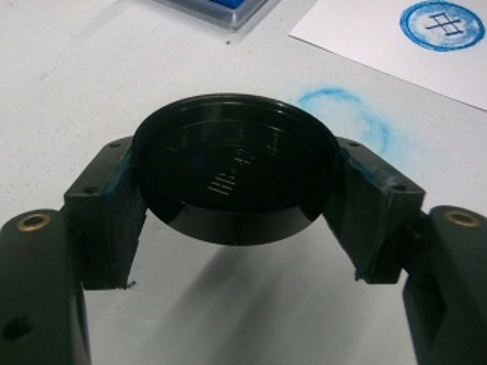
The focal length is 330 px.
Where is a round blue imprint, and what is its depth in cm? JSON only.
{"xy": [442, 26], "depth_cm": 18.7}
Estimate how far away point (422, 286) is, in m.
0.061
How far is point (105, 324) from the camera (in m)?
0.125
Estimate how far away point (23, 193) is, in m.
0.157
